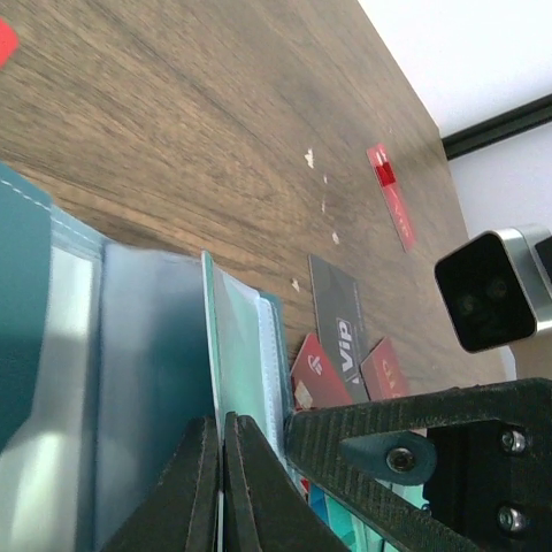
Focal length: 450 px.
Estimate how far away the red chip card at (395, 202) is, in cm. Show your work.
Real span ≈ 8.5 cm
Edge pixels: (375, 148), (411, 246)
Span in the image = √((411 − 375)² + (246 − 148)²) = 104 px
Distance = focal length × real span ÷ span in the image = 450 × 8.5 ÷ 104 = 36.8 cm
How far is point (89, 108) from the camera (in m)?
0.12
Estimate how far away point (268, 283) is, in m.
0.17
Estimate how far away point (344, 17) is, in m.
0.40
